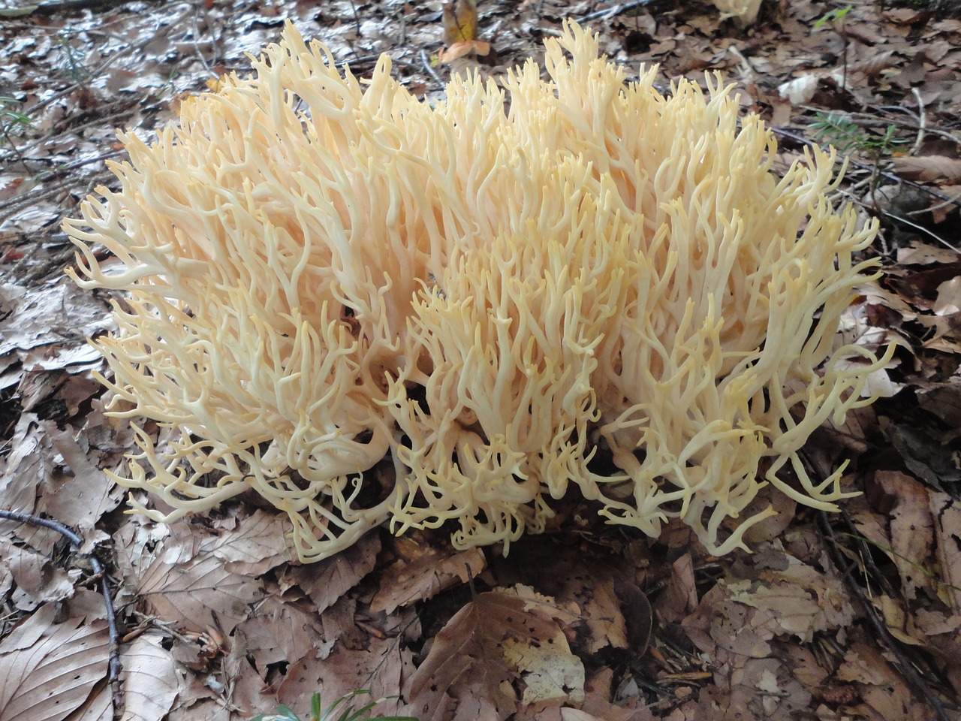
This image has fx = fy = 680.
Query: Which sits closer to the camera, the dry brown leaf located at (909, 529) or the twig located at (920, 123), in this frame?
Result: the dry brown leaf
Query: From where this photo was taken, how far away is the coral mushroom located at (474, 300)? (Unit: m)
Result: 0.235 m
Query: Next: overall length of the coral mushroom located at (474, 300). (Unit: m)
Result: 0.280 m
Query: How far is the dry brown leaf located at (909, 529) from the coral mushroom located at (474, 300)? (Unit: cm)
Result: 19.7 cm
